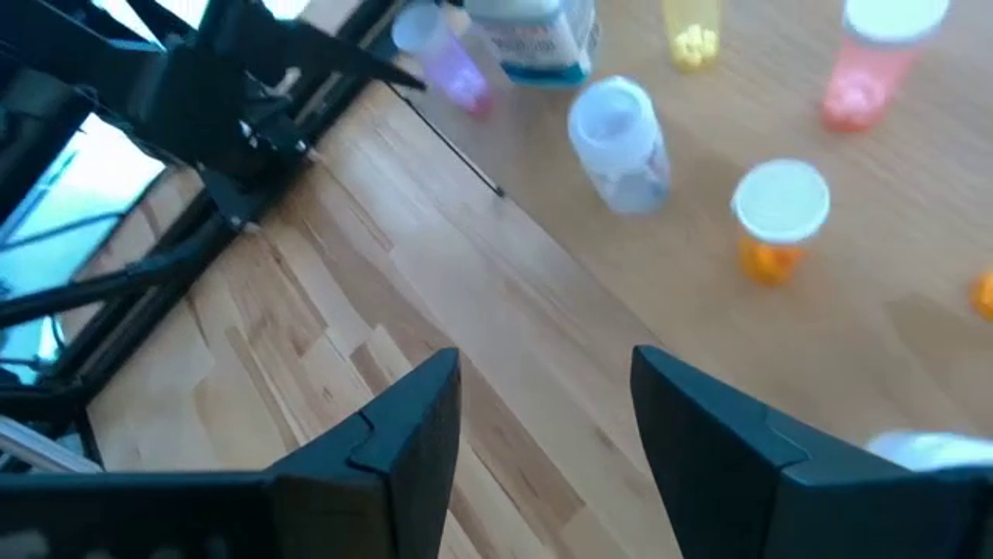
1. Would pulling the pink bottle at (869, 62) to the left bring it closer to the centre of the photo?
yes
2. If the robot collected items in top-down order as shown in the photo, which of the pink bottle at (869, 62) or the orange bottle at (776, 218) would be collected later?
the orange bottle
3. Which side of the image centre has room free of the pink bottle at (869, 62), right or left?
left
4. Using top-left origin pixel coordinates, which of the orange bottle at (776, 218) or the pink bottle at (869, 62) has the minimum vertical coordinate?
the pink bottle
